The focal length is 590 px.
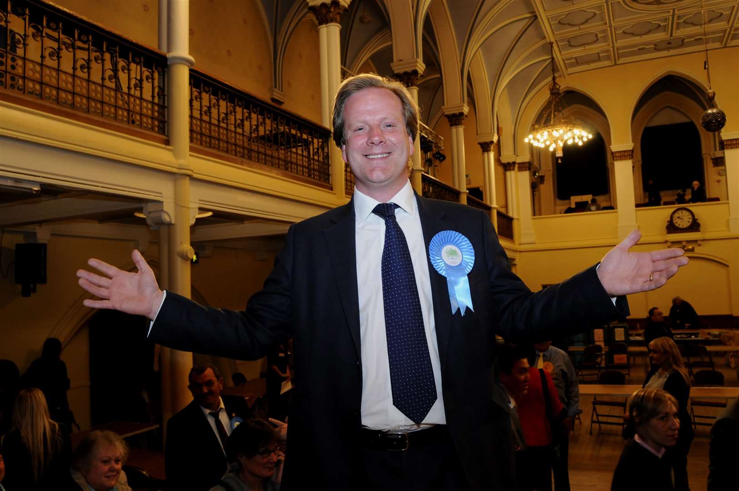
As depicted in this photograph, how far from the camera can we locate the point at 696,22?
58.4ft

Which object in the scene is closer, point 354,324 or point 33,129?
point 354,324

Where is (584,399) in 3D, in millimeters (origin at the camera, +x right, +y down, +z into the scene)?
(4447, 3188, 12211)

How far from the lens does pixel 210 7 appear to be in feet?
40.8

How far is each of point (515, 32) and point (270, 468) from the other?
57.3ft

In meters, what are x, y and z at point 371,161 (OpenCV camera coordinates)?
(0.00, -0.26, 1.83)

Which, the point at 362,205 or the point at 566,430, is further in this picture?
the point at 566,430

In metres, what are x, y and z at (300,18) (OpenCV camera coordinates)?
(-1.73, -5.65, 14.73)

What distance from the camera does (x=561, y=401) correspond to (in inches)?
224

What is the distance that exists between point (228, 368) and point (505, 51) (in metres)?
13.0

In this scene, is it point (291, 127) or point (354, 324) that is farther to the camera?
point (291, 127)

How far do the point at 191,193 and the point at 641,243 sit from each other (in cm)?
1746

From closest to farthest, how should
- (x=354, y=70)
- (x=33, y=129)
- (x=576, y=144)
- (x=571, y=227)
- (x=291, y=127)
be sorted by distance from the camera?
(x=33, y=129) < (x=291, y=127) < (x=354, y=70) < (x=571, y=227) < (x=576, y=144)

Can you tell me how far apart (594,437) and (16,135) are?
8.40m

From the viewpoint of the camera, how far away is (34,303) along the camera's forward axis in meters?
8.68

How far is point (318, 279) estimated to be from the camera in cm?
176

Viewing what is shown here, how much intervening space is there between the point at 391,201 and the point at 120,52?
5228 millimetres

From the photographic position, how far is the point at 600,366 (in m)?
11.6

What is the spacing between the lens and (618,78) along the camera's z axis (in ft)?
67.2

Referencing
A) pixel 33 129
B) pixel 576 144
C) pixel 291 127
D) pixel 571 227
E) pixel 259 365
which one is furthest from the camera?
pixel 576 144

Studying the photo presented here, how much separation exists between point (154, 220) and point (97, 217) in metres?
3.18

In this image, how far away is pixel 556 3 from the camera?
1636 centimetres

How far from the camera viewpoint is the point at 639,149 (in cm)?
2470
